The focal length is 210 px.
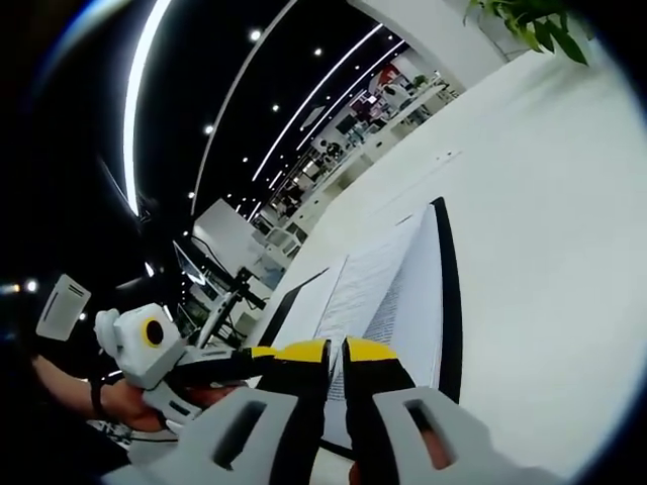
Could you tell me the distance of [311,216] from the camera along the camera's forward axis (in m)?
2.938

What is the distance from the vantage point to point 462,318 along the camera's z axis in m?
0.136

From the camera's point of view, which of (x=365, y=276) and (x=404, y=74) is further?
(x=404, y=74)

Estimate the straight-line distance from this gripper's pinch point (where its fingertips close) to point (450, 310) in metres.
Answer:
0.097

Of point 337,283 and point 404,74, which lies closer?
point 337,283

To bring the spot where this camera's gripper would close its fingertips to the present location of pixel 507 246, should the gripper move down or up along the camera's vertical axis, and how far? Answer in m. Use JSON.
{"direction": "up", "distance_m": 0.063}

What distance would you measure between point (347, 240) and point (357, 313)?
0.888 ft

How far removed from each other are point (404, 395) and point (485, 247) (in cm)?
16.4

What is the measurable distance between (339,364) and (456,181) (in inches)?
11.69

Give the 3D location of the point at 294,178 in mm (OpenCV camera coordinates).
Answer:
(-968, -1826, 5372)

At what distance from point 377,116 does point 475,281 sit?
195.59 inches

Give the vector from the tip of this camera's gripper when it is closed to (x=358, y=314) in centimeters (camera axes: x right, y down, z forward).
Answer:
(2.8, 1.7, 11.6)

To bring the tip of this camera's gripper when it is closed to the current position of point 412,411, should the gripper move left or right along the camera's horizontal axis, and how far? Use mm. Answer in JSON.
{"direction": "right", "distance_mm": 23}

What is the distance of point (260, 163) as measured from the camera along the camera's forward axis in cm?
506.8

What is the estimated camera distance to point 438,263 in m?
0.193

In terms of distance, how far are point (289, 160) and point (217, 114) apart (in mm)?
3402

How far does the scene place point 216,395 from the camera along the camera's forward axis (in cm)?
16.2

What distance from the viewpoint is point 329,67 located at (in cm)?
363.8

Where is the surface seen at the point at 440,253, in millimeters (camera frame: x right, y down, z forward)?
(114, 6, 205)

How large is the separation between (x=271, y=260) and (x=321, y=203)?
203.4 centimetres

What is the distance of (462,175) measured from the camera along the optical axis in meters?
0.269

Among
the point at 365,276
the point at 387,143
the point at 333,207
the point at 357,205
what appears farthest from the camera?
the point at 387,143

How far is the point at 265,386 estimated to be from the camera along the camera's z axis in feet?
0.198

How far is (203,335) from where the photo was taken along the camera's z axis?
533 mm

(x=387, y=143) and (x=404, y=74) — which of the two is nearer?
(x=387, y=143)

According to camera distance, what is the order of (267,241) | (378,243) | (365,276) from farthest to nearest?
(267,241)
(378,243)
(365,276)

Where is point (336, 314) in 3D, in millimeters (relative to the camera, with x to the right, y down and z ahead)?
(6, 92, 282)
